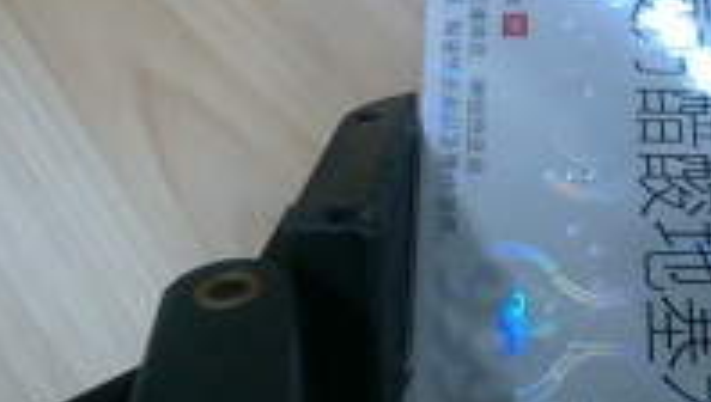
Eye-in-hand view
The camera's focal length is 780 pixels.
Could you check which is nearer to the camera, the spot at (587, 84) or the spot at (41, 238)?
The spot at (587, 84)
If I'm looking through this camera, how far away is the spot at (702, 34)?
79mm
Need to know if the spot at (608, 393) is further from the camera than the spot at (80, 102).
No
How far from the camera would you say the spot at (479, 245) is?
79mm
